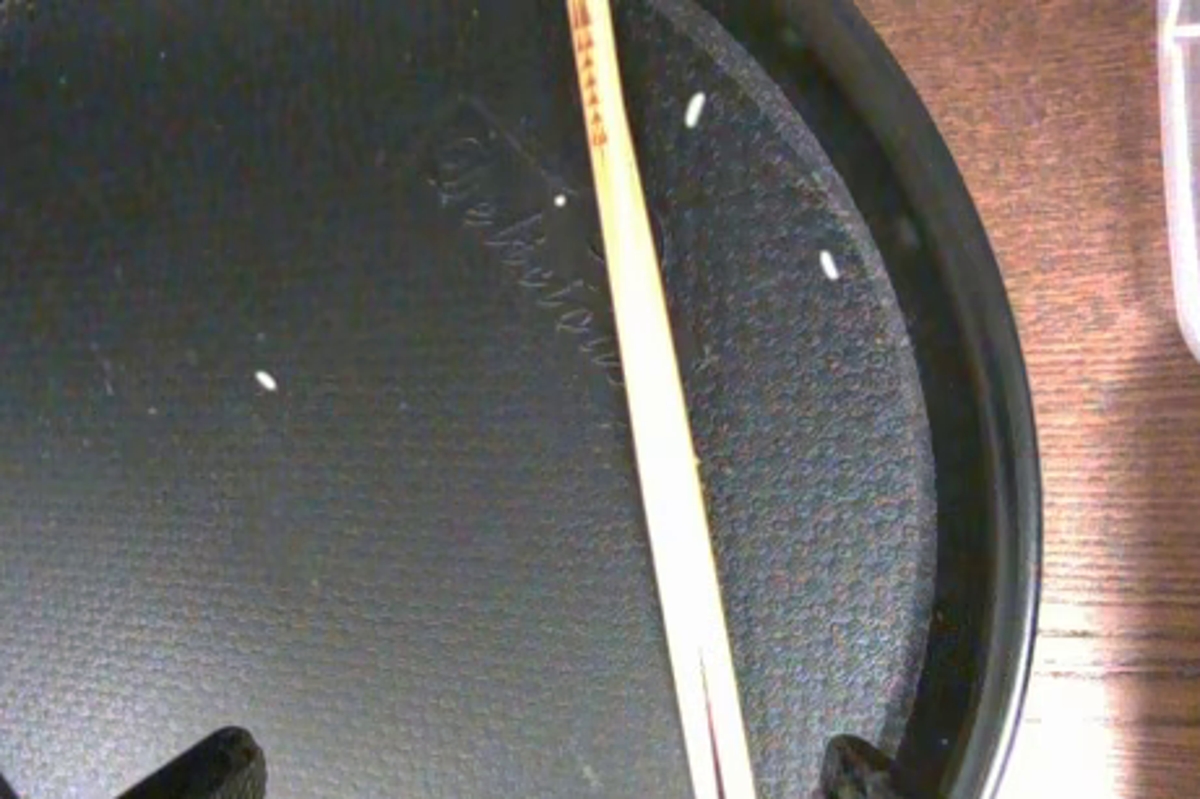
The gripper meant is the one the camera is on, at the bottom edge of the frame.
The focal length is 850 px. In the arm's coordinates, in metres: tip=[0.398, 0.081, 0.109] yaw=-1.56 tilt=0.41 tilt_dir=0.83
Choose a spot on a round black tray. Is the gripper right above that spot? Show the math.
Round black tray: pixel (232, 524)
Where the gripper would land: (678, 550)
Gap right in the image ≈ -0.126 m
Gap up in the image ≈ -0.005 m (measured in the arm's xy plane; from this camera angle, the point appears above the landing spot)
Image right, in the arm's axes = (cos(yaw), sin(yaw)) = (cos(-1.56), sin(-1.56)) = (0.011, -1.000)
Image up, in the arm's axes = (-sin(yaw), cos(yaw)) = (1.000, 0.011)
Move = gap right × image right + gap up × image up = -0.126 × (0.011, -1.000) + (-0.005) × (1.000, 0.011) = (-0.006, 0.126) m
Target = tip + move = (0.398, 0.081) + (-0.006, 0.126) = (0.392, 0.207) m
Length of the move = √((-0.006)² + 0.126²) = 0.126 m
Lined up (within 0.02 m)? 0.126 ≥ 0.02, so no
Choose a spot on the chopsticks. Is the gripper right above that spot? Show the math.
Chopsticks: pixel (652, 420)
Where the gripper would land: (678, 550)
Gap right in the image ≈ -0.007 m
Gap up in the image ≈ 0.031 m
Image right, in the arm's axes = (cos(yaw), sin(yaw)) = (cos(-1.56), sin(-1.56)) = (0.011, -1.000)
Image up, in the arm's axes = (-sin(yaw), cos(yaw)) = (1.000, 0.011)
Move = gap right × image right + gap up × image up = -0.007 × (0.011, -1.000) + 0.031 × (1.000, 0.011) = (0.031, 0.007) m
Target = tip + move = (0.398, 0.081) + (0.031, 0.007) = (0.429, 0.088) m
Length of the move = √(0.031² + 0.007²) = 0.032 m
Lined up (within 0.02 m)? 0.032 ≥ 0.02, so no
